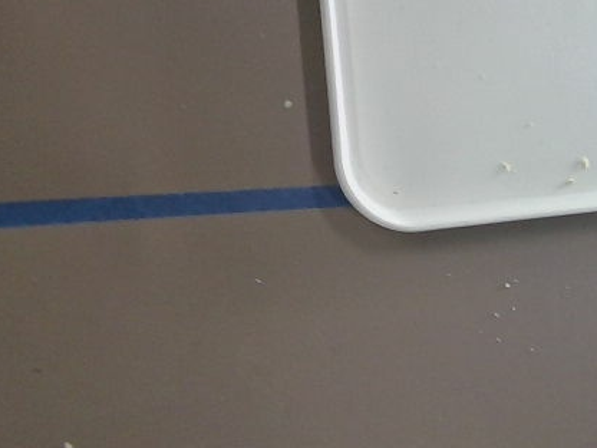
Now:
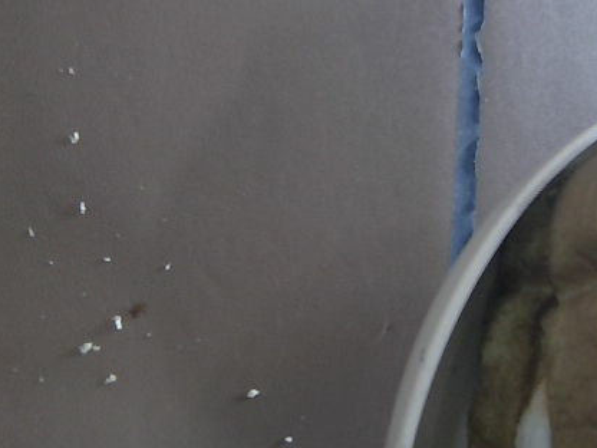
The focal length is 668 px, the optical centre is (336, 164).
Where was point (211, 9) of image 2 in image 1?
[552, 407]
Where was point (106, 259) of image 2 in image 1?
out of view
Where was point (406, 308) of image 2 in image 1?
out of view
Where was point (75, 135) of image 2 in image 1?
out of view
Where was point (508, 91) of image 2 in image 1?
out of view
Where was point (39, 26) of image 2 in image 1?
out of view
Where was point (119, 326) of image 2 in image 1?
out of view
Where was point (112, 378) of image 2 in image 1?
out of view
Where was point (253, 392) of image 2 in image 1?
out of view
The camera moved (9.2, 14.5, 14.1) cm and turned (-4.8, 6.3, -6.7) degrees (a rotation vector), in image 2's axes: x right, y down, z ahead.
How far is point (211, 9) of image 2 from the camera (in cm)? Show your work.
In image 1: (552, 407)
Lens distortion: small
Corrected for the turn = (552, 407) rotated by (4.8, -6.3, 6.7) degrees = (444, 358)
Parallax in y = 358 - 9 = 349 px
Pixels from centre = 358 - 164 = 194 px
Depth = (focal length * move down - pixels from centre * move ahead) / parallax = (668 * 14.5 - 194 * 14.1) / 349 = (9686 - 2735.4) / 349 = 6950.6 / 349 = 19.9 cm
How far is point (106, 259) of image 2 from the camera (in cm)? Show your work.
In image 1: out of view, so can't triangulate
Depth by eye: about 18.6 cm
